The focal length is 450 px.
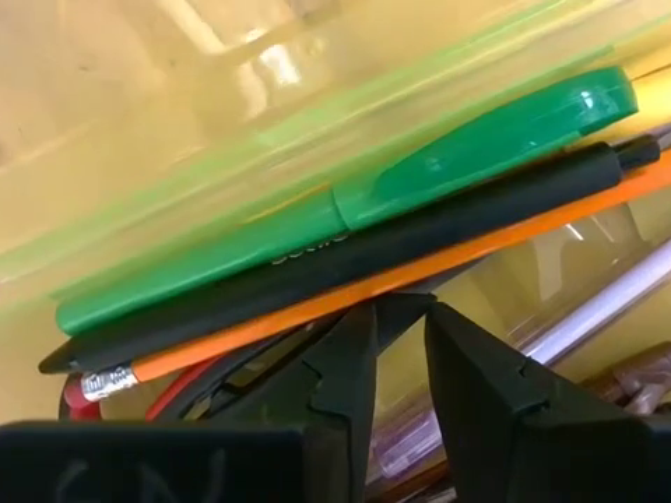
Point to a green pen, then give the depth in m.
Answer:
(383, 182), 0.099 m

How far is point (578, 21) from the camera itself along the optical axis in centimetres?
9.8

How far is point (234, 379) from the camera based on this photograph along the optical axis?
4.58 inches

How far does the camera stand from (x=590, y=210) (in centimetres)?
9.4

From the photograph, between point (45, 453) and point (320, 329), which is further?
point (320, 329)

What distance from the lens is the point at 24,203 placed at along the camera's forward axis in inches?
4.86

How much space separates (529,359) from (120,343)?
3.61 inches

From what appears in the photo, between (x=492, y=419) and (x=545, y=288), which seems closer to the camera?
(x=492, y=419)

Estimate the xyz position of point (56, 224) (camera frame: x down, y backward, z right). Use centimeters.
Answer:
(-0.7, -12.5, -7.4)

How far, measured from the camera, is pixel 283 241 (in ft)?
0.347

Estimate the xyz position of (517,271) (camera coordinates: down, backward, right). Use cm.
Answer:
(0.5, -11.0, 4.5)

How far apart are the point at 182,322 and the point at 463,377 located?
0.216ft

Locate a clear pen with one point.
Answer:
(649, 280)

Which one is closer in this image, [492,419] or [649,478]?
[649,478]

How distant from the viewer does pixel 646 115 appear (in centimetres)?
9.2

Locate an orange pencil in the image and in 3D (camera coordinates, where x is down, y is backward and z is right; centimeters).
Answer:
(510, 229), at (-0.5, -9.8, 3.9)

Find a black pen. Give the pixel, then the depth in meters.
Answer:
(383, 250), 0.099 meters

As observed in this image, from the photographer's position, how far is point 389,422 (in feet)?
0.381

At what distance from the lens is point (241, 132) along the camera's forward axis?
4.66 inches

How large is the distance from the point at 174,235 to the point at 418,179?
0.222 ft

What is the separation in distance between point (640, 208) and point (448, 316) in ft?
0.187
